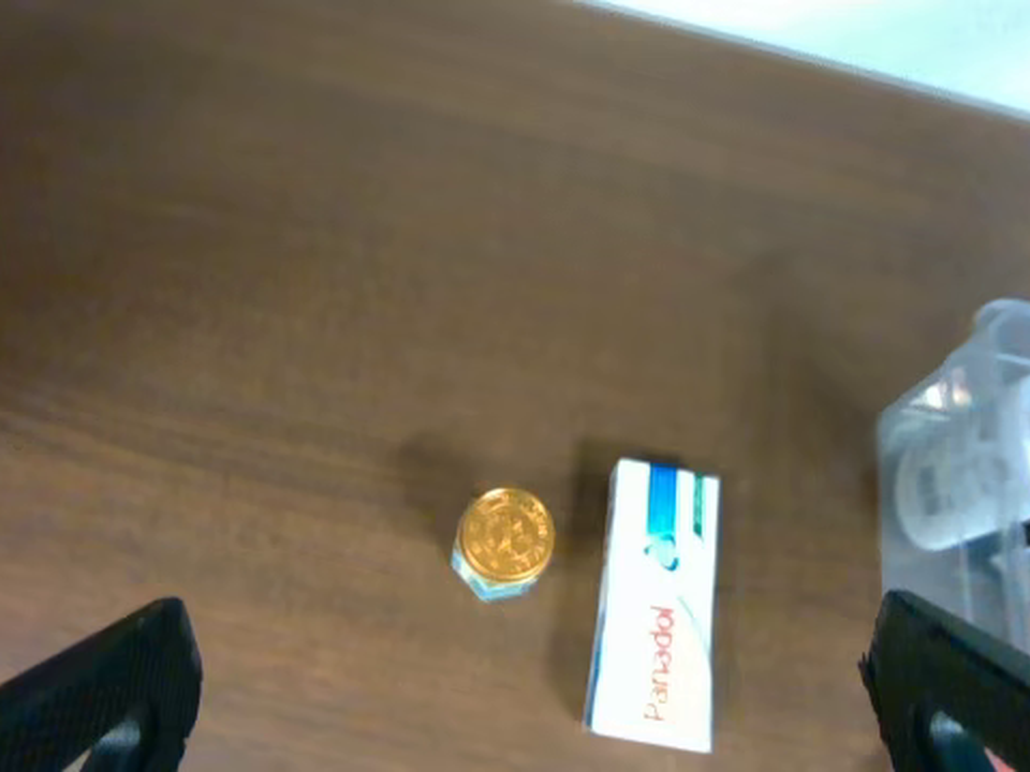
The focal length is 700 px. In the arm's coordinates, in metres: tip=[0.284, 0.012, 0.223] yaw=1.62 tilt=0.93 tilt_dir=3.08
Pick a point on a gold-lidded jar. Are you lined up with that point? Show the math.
Gold-lidded jar: at (503, 547)
Where the gripper would land if lowered straight down: (461, 700)
Error right in the picture ≈ 0.012 m
Error up in the picture ≈ 0.056 m
Picture right, in the arm's axes = (cos(yaw), sin(yaw)) = (cos(1.62), sin(1.62)) = (-0.049, 0.999)
Picture up, in the arm's axes = (-sin(yaw), cos(yaw)) = (-0.999, -0.049)
Move = error right * picture right + error up * picture up = 0.012 * (-0.049, 0.999) + 0.056 * (-0.999, -0.049) = (-0.057, 0.009) m
Target = tip + move = (0.284, 0.012) + (-0.057, 0.009) = (0.227, 0.021) m
Length of the move = sqrt((-0.057)^2 + 0.009^2) = 0.058 m
Lined up (within 0.02 m)? 0.058 >= 0.02, so no
